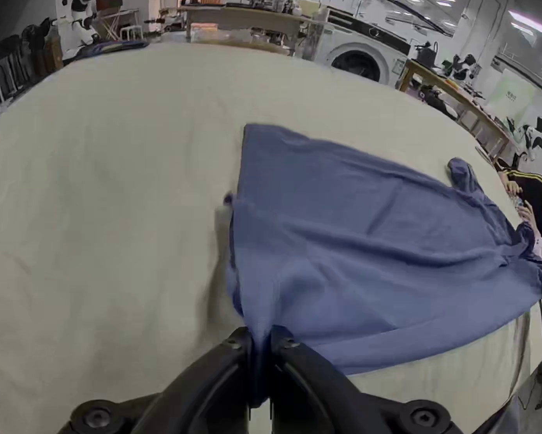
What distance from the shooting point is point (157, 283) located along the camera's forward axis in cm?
16.1

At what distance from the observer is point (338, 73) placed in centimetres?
73.1

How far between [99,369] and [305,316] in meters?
0.17

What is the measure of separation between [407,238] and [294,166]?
158 mm

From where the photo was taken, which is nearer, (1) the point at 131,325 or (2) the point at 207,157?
(1) the point at 131,325

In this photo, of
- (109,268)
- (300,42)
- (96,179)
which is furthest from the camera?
(300,42)

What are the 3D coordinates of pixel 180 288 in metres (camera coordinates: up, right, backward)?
(-0.058, -0.074, -0.165)

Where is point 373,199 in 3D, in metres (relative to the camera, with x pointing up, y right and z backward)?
(0.022, 0.125, -0.255)

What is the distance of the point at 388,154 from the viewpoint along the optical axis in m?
0.37

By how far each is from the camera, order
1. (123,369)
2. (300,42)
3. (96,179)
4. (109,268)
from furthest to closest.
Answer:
1. (300,42)
2. (96,179)
3. (109,268)
4. (123,369)

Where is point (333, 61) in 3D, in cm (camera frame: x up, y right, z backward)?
(100.3, 41.4, -117.8)

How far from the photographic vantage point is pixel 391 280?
0.19 meters

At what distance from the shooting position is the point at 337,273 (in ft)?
0.58

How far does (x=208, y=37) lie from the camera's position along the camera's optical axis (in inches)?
55.81

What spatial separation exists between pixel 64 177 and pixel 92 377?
0.748 feet

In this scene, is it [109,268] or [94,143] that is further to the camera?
[94,143]

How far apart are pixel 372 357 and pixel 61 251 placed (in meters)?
0.30

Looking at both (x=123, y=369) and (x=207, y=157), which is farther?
(x=207, y=157)

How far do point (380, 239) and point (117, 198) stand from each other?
0.28m

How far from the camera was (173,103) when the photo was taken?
326 mm

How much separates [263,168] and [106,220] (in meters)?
0.17

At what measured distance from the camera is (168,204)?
207 millimetres

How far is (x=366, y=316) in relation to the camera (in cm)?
16.4
